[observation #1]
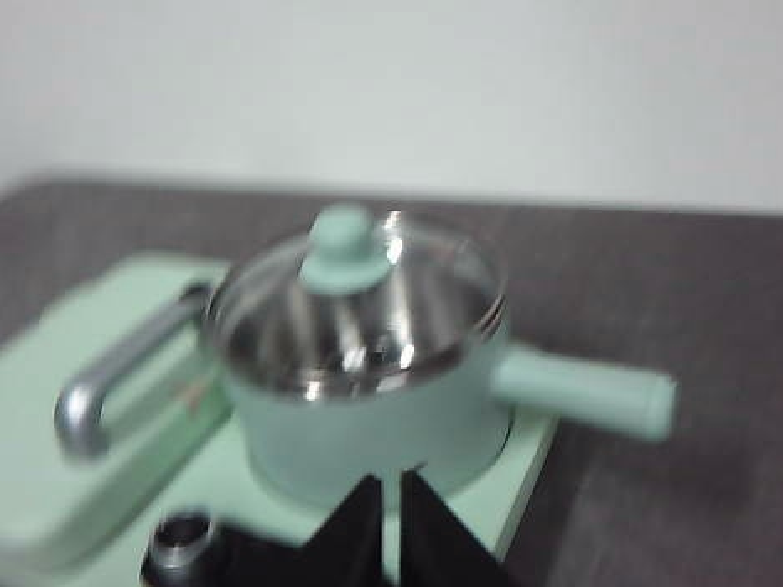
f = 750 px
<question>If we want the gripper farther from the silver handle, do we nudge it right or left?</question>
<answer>right</answer>
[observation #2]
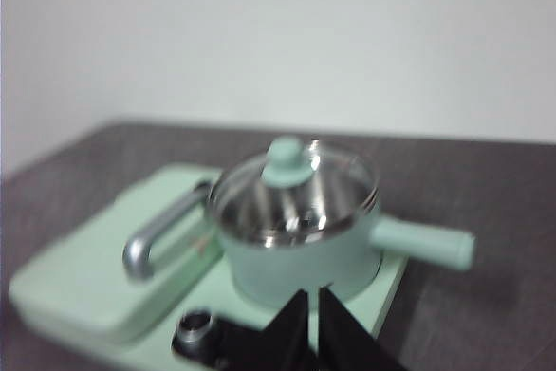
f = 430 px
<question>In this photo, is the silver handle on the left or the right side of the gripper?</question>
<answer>left</answer>
